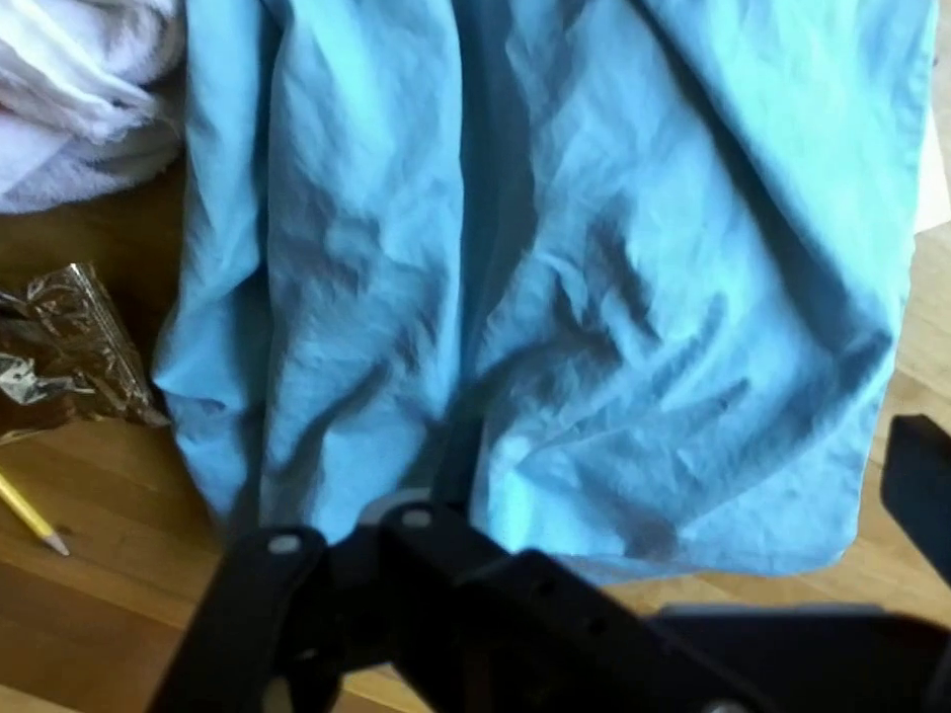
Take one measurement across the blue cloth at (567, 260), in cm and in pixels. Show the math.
True span ≈ 28.4 cm
Edge pixels: (186, 228), (907, 289)
Apparent span = sqrt((907 - 186)^2 + (289 - 228)^2) = 724 px
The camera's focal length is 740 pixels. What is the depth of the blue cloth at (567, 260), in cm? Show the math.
Depth = focal length * true span / apparent span = 740 * 28.4 / 724 = 29.0 cm
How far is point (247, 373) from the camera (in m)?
0.332
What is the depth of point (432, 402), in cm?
31.6
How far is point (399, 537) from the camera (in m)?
0.111
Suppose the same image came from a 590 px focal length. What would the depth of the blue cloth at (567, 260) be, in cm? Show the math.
Depth = focal length * true span / apparent span = 590 * 28.4 / 724 = 23.1 cm
